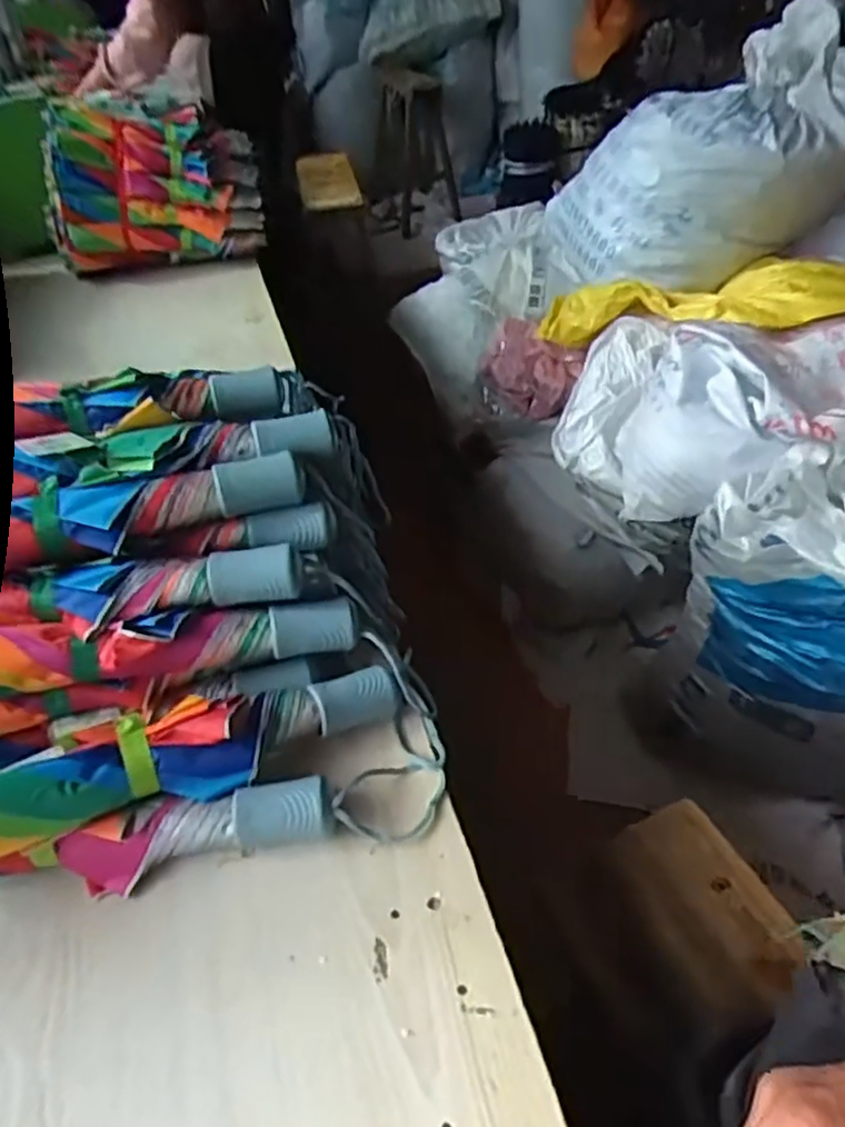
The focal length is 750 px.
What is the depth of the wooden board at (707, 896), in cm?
60.4
